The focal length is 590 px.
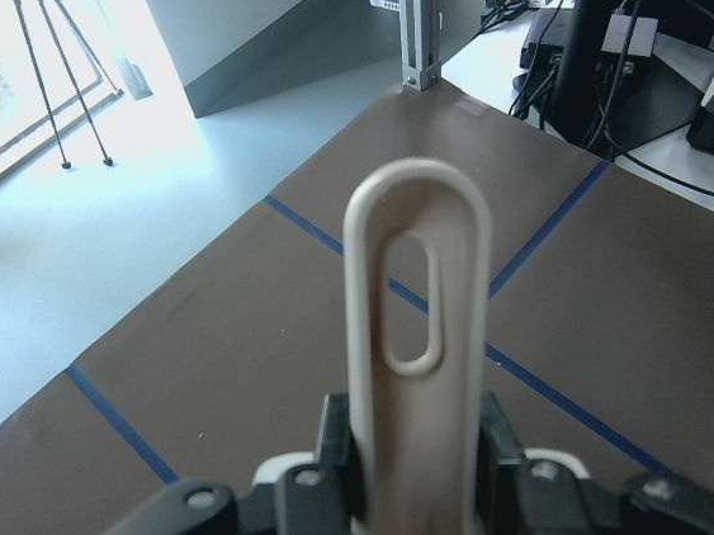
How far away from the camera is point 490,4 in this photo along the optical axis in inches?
33.13

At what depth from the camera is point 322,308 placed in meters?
0.513

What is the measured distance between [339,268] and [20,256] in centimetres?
137.7

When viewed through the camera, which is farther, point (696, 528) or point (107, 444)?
point (107, 444)

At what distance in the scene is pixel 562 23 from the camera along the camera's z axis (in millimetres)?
706

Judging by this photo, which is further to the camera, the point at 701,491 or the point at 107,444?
the point at 107,444

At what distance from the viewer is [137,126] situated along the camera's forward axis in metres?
1.823

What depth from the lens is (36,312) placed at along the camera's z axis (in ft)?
4.885

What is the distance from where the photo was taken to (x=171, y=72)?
1.723m

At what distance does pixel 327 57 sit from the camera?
1.896 m

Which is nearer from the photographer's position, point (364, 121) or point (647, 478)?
point (647, 478)

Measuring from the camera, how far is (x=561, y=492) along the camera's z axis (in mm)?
101

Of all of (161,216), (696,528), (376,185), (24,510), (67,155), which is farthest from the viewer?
(67,155)

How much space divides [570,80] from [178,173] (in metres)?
1.284

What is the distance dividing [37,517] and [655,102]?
29.39 inches

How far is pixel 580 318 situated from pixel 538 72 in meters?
0.364

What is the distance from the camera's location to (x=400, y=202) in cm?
13.4

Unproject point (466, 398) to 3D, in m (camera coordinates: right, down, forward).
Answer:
(0.026, 0.031, 0.141)

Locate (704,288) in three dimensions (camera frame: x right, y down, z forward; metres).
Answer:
(0.285, 0.017, 0.479)

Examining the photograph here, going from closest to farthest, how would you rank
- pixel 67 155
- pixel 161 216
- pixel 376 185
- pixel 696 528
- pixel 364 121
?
pixel 696 528 → pixel 376 185 → pixel 364 121 → pixel 161 216 → pixel 67 155

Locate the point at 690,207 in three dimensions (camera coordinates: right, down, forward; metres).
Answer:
(0.298, -0.054, 0.525)

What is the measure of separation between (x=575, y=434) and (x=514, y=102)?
40.8 cm

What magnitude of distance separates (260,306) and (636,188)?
359mm
